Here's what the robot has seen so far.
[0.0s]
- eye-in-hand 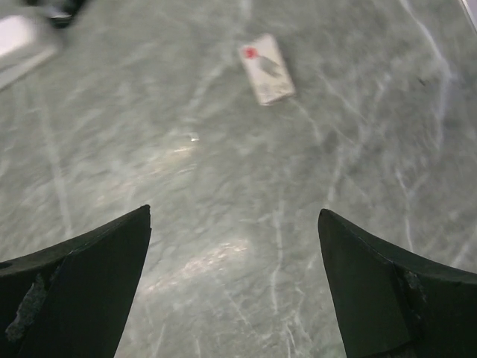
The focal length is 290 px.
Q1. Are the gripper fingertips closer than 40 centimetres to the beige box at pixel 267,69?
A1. yep

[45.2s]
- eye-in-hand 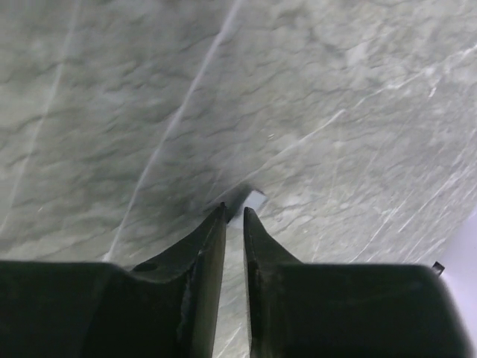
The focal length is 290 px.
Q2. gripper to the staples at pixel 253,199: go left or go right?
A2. right

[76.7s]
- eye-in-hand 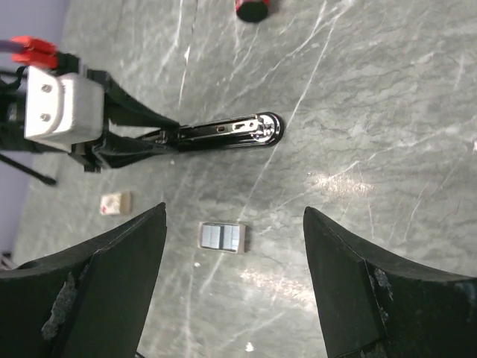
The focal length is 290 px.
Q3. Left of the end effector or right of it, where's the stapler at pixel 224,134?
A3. left

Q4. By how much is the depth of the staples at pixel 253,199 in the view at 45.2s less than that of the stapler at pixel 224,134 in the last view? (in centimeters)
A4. 16.9 centimetres

